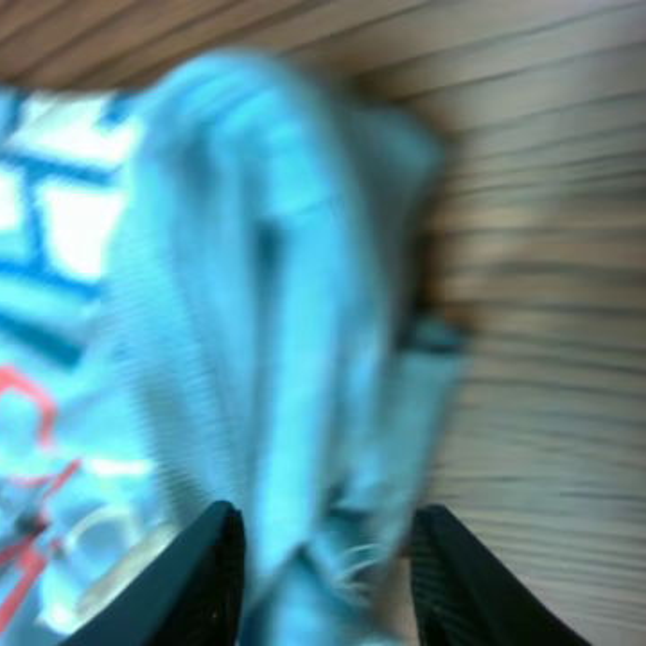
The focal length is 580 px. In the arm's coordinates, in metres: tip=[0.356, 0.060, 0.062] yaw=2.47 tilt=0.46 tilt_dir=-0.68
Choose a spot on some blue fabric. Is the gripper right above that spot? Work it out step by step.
Blue fabric: pixel (169, 223)
Going straight down, the gripper lands at: (435, 370)
Error right in the picture ≈ -0.053 m
Error up in the picture ≈ 0.038 m
Picture right, in the arm's axes = (cos(yaw), sin(yaw)) = (cos(2.47), sin(2.47)) = (-0.783, 0.622)
Picture up, in the arm's axes = (-sin(yaw), cos(yaw)) = (-0.622, -0.783)
Move = error right × picture right + error up × picture up = -0.053 × (-0.783, 0.622) + 0.038 × (-0.622, -0.783) = (0.018, -0.063) m
Goal = tip + move = (0.356, 0.060) + (0.018, -0.063) = (0.374, -0.003) m
Distance to move = √(0.018² + (-0.063)²) = 0.066 m
Lined up (within 0.02 m)? 0.066 ≥ 0.02, so no
